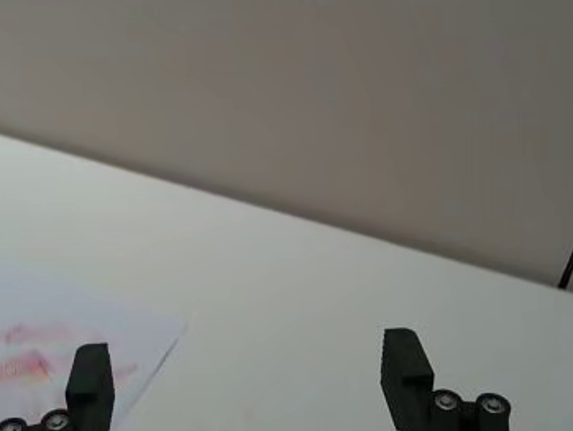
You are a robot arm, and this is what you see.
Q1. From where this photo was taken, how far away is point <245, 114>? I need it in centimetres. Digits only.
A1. 43.0

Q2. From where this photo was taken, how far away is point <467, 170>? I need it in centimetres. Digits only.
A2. 40.0

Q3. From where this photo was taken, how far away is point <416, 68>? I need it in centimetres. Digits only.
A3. 37.3

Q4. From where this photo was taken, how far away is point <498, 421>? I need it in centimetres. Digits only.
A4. 15.1

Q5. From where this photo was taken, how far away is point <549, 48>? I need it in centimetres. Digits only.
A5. 34.3

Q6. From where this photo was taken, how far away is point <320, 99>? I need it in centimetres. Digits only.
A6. 40.5

